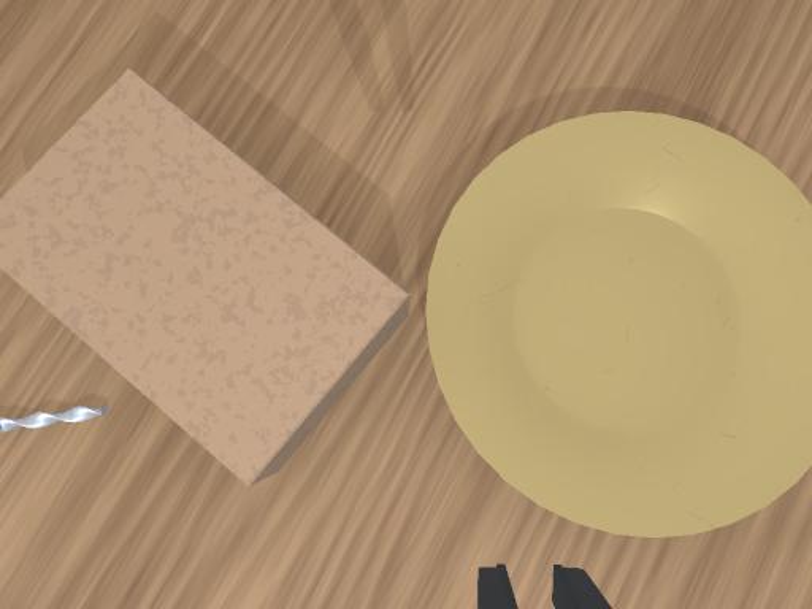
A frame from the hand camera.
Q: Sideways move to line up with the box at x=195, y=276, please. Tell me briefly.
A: For the box: 8.5 centimeters left.
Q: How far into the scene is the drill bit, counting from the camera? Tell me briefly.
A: 22.6 centimeters or so.
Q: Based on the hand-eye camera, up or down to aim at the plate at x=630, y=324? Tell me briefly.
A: Shift up, then it points at the plate.
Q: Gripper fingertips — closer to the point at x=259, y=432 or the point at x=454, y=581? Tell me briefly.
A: The point at x=259, y=432 is nearer.
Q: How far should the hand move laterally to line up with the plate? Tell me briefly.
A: About 6.7 centimeters right, I think.
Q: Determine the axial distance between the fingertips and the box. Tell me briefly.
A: 10.4 centimeters more.
